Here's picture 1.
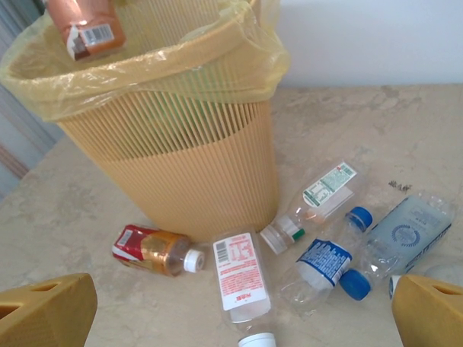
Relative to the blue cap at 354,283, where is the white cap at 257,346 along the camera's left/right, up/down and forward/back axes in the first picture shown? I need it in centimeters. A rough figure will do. 11 cm left, 6 cm down, 2 cm back
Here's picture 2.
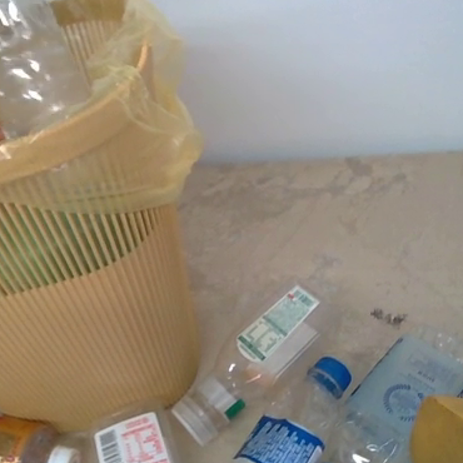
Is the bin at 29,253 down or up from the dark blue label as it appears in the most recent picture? up
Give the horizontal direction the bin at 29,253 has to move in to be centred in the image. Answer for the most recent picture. right
